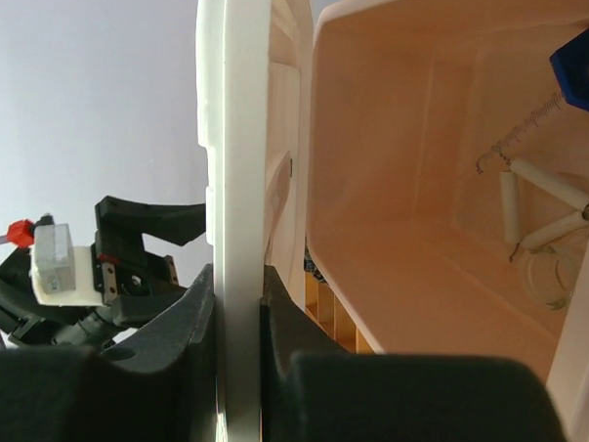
Query: Does the camera see the pink bin at <398, 280> at a greater distance than the spot at <222, 277>? Yes or no?
Result: yes
Query: How much extra depth does the spot at <18, 40> have over the white lid at <236, 133>?
Result: roughly 511 mm
Query: Which lies at a shorter distance from the camera: the spot at <97, 314> or the spot at <261, 331>?
Result: the spot at <261, 331>
Query: Tell me the distance from the camera to the spot at <470, 173>.
Result: roughly 391 mm
Query: Let me know the depth of the spot at <490, 142>.
Result: roughly 364 mm
Query: The spot at <374, 173> is how far from the camera?
Result: roughly 395 mm
Query: Using depth, how far is the white lid at <236, 133> from the pink bin at <398, 280>?
Result: roughly 268 mm
